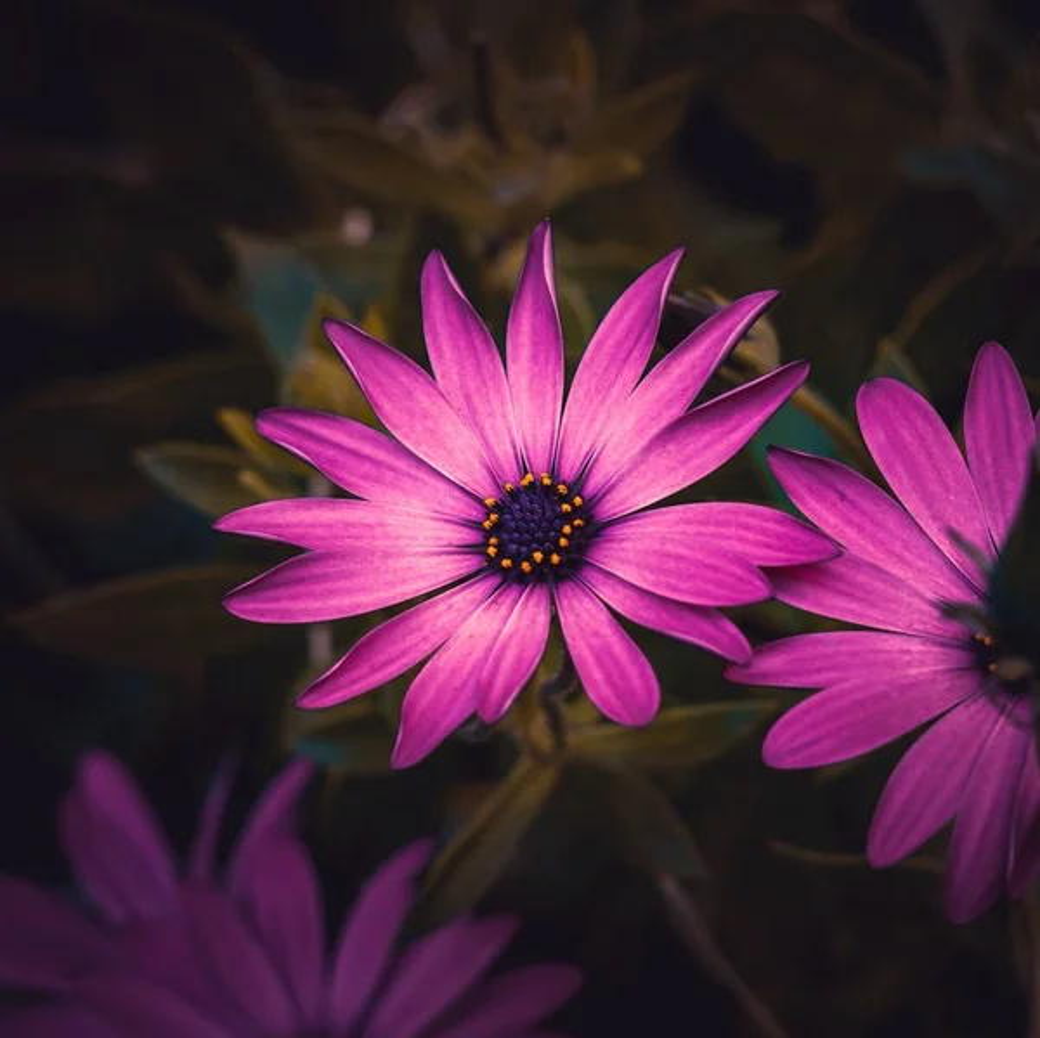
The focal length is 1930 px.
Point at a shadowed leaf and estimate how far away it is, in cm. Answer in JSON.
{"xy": [144, 619], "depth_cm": 25.2}
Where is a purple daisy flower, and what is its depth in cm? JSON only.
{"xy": [524, 505], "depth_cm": 21.5}
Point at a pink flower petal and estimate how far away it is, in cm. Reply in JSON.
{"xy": [345, 525], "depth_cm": 19.9}
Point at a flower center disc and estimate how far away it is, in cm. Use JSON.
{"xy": [536, 527], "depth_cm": 21.3}
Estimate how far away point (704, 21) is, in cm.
29.0
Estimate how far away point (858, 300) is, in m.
0.264
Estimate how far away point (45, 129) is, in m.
0.333
